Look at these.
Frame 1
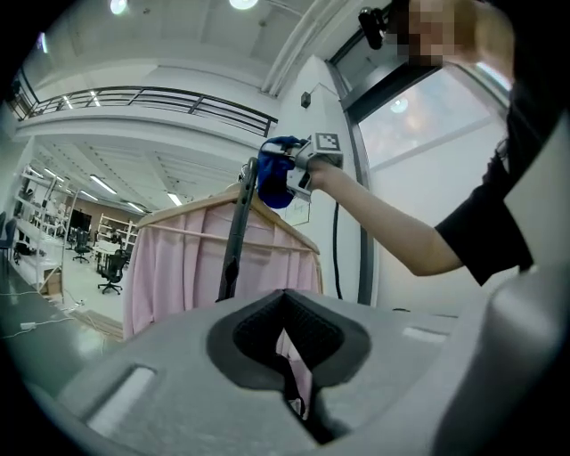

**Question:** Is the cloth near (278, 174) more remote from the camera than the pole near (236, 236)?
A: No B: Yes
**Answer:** B

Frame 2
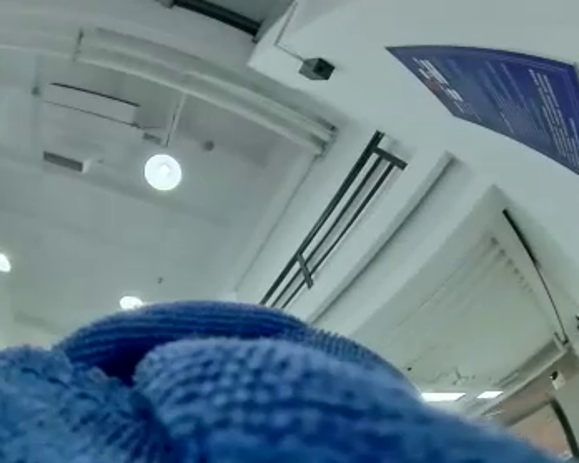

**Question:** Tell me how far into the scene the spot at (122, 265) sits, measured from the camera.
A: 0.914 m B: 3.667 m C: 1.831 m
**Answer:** B

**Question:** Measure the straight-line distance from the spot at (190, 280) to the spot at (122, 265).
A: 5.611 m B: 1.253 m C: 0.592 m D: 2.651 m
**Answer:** B

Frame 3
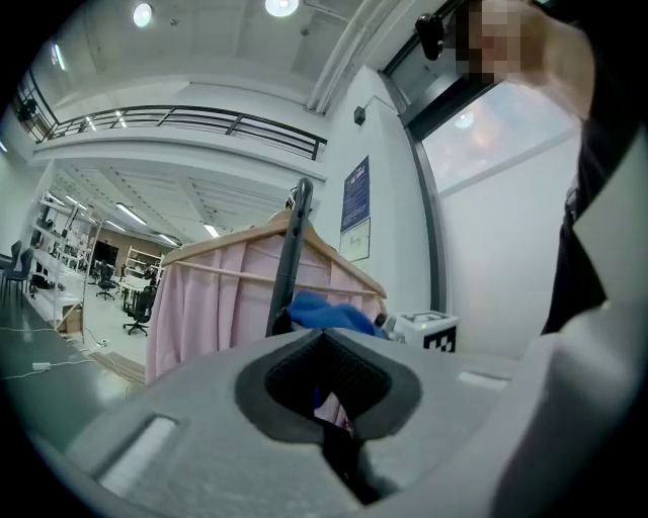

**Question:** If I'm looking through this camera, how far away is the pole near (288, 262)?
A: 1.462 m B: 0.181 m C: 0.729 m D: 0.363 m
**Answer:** B

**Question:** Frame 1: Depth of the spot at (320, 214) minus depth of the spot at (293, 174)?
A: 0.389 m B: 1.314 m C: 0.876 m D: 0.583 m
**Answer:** A

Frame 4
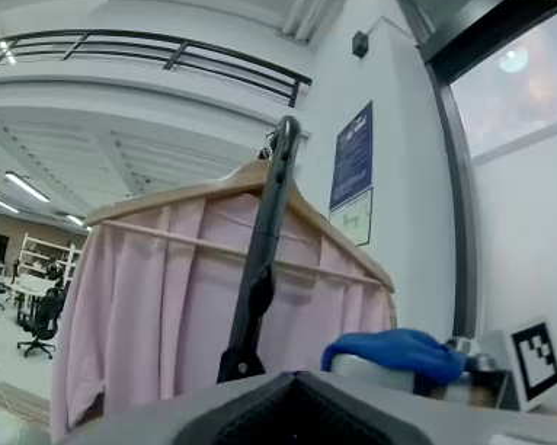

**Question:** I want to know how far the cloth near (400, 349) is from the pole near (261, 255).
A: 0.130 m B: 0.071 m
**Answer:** A

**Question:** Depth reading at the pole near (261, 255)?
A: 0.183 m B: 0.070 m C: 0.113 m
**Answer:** A

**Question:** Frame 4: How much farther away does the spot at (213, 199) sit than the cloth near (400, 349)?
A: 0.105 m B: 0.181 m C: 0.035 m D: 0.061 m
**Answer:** B

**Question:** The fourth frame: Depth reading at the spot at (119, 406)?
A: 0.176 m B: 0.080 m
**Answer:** A

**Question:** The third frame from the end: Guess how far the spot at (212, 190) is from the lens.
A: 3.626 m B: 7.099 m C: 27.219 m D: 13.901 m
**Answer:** A

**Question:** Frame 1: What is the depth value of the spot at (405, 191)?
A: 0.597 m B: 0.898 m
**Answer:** A

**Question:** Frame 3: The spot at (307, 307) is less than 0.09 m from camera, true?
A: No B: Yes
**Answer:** A

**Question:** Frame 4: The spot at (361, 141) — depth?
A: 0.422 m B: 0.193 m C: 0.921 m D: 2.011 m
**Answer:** C

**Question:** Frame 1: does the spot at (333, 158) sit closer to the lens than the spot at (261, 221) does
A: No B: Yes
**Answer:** B

